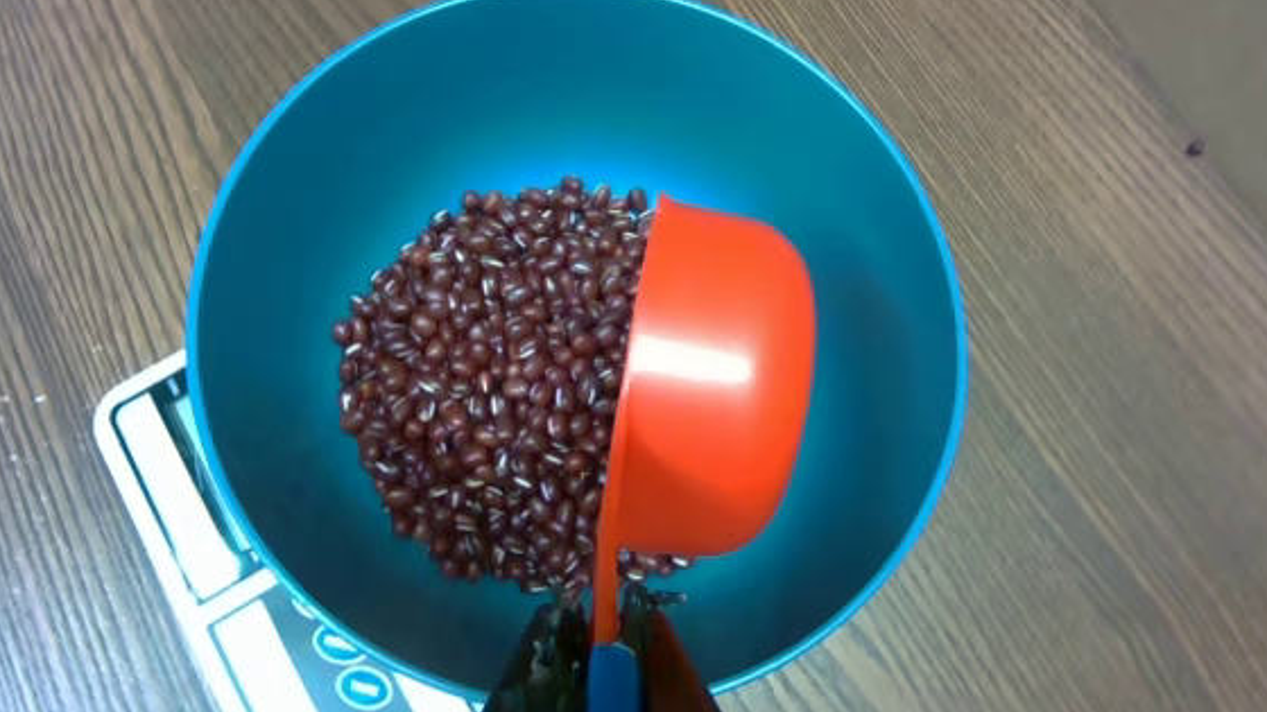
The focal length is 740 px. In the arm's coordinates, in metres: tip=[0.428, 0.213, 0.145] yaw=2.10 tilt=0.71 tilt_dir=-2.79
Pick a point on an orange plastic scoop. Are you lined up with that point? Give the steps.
Orange plastic scoop: pixel (722, 333)
Going straight down, the gripper lands at: (555, 606)
Offset right in the image ≈ 0.015 m
Offset up in the image ≈ 0.044 m
Image right, in the arm's axes = (cos(yaw), sin(yaw)) = (cos(2.10), sin(2.10)) = (-0.505, 0.863)
Image up, in the arm's axes = (-sin(yaw), cos(yaw)) = (-0.863, -0.505)
Move = offset right * image right + offset up * image up = 0.015 * (-0.505, 0.863) + 0.044 * (-0.863, -0.505) = (-0.046, -0.009) m
Goal = tip + move = (0.428, 0.213) + (-0.046, -0.009) = (0.382, 0.204) m
Length of the move = sqrt((-0.046)^2 + (-0.009)^2) = 0.047 m
Lined up (within 0.02 m)? 0.047 >= 0.02, so no
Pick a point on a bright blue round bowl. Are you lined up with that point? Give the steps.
Bright blue round bowl: pixel (530, 84)
Going straight down, the gripper lands at: (555, 606)
Offset right in the image ≈ -0.015 m
Offset up in the image ≈ 0.140 m
Image right, in the arm's axes = (cos(yaw), sin(yaw)) = (cos(2.10), sin(2.10)) = (-0.505, 0.863)
Image up, in the arm's axes = (-sin(yaw), cos(yaw)) = (-0.863, -0.505)
Move = offset right * image right + offset up * image up = -0.015 * (-0.505, 0.863) + 0.140 * (-0.863, -0.505) = (-0.113, -0.084) m
Goal = tip + move = (0.428, 0.213) + (-0.113, -0.084) = (0.315, 0.129) m
Length of the move = sqrt((-0.113)^2 + (-0.084)^2) = 0.141 m
Lined up (within 0.02 m)? 0.141 >= 0.02, so no
